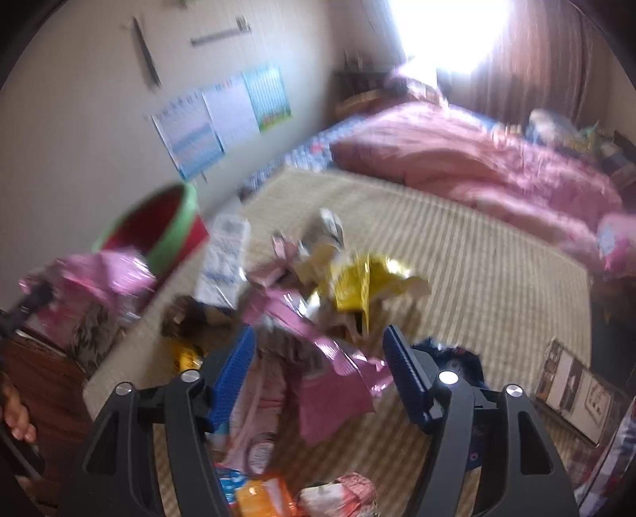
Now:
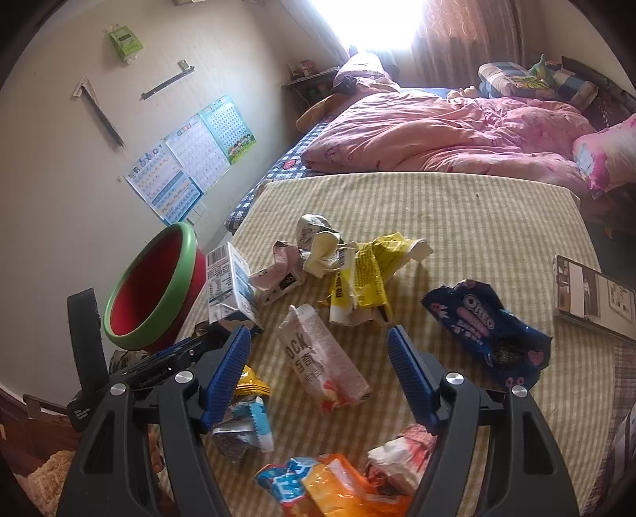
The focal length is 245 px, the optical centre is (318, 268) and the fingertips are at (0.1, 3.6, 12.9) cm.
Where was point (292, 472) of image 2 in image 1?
[229, 478]
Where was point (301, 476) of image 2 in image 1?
[236, 485]
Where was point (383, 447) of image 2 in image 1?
[319, 489]
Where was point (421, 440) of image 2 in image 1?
[357, 492]
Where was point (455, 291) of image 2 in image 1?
[442, 354]
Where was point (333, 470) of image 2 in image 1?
[268, 489]
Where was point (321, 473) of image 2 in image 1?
[256, 489]
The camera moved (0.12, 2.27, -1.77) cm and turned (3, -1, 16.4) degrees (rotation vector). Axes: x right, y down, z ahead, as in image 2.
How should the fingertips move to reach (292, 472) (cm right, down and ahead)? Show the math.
Same point in image 1: (229, 478)
Lens distortion: too large to triangulate
Depth by eye: about 11.5 cm
Right of the camera: about -1.7 cm
Down from the camera: about 13.0 cm
From the fingertips = (right, down, depth) - fingertips = (-1.7, 13.0, 11.5) - (0.1, 3.6, 12.9) = (-1.8, 9.4, -1.4) cm
Between the fingers? no
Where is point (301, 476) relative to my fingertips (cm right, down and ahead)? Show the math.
Same point in image 1: (236, 485)
Lens distortion: too large to triangulate
Depth by eye: about 11.1 cm
Right of the camera: about -1.1 cm
Down from the camera: about 12.9 cm
From the fingertips = (right, down, depth) - fingertips = (-1.1, 12.9, 11.1) - (0.1, 3.6, 12.9) = (-1.2, 9.3, -1.8) cm
Between the fingers? no
